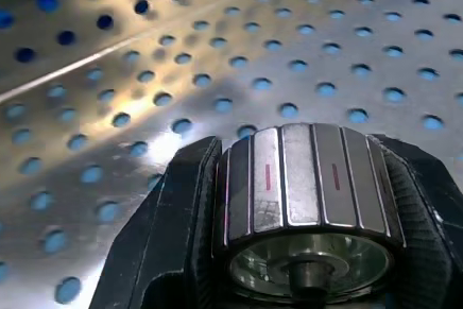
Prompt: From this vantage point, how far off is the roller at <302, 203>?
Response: 7 cm

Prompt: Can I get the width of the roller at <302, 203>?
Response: 3 cm

